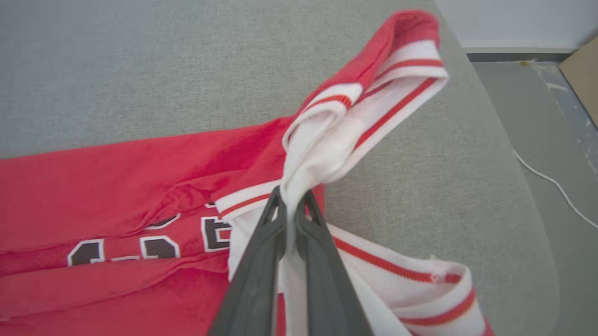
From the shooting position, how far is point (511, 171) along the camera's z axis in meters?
0.220

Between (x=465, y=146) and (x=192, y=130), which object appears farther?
(x=465, y=146)

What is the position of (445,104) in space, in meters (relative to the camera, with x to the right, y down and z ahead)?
(0.152, -0.084, 0.236)

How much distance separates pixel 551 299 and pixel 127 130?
0.402 meters

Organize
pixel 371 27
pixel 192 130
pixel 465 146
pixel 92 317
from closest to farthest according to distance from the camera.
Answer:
pixel 92 317
pixel 192 130
pixel 465 146
pixel 371 27

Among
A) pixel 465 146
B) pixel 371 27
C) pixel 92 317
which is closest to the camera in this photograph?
pixel 92 317

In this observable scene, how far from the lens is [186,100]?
0.208m

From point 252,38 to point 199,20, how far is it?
2.61 inches

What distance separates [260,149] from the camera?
19.6cm

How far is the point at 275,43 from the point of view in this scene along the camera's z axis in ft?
0.787

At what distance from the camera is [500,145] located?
229mm

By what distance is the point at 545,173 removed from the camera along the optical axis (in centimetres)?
60.0

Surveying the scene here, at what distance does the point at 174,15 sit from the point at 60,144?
0.585 ft

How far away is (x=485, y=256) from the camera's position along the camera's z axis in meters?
0.193

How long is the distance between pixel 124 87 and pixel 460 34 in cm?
78.1

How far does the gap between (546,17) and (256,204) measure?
3.029 ft

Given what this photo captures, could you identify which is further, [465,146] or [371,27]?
[371,27]

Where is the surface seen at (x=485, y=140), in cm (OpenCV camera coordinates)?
(18.9, -4.6, 22.9)

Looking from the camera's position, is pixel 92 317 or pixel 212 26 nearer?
pixel 92 317

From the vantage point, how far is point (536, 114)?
2.179ft

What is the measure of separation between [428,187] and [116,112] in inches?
11.35

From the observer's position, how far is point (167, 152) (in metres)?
0.189

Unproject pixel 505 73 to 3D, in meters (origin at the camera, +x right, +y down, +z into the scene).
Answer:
(0.668, -0.362, 0.715)
